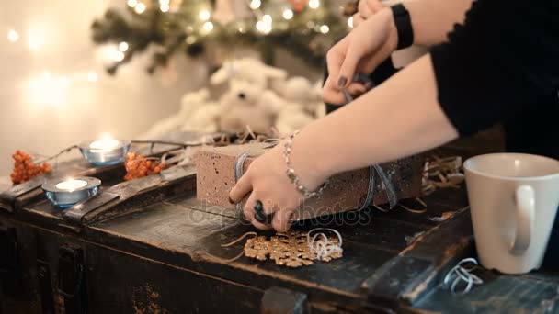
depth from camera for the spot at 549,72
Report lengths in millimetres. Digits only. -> 809
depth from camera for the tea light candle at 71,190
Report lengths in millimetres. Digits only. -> 1071
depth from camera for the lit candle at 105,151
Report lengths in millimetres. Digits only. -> 1216
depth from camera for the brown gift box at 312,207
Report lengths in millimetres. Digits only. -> 967
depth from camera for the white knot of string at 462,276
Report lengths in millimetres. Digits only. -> 864
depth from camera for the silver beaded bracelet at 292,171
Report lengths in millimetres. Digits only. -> 888
